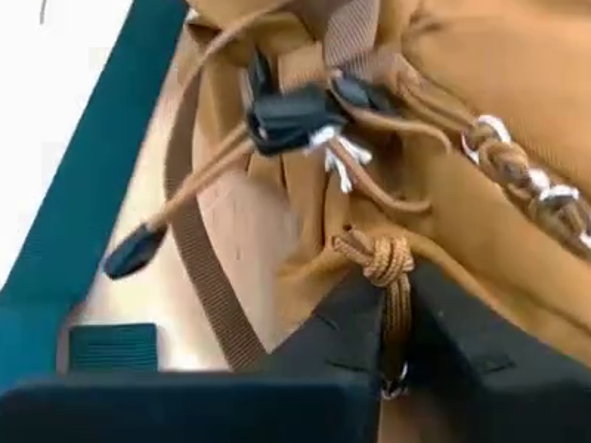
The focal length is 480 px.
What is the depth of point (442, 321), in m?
0.07
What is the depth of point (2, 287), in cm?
15.7
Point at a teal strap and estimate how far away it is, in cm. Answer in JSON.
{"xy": [50, 276], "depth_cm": 16.5}
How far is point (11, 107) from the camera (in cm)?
19.2
